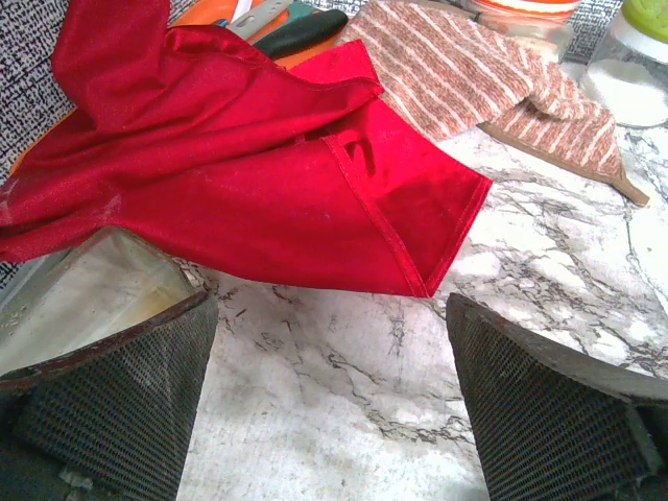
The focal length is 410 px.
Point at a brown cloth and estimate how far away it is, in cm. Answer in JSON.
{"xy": [453, 75], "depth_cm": 30.6}
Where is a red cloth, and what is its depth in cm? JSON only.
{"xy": [258, 171], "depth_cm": 22.9}
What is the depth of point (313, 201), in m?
0.229
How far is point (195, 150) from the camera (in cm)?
25.8
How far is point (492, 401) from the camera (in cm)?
10.5
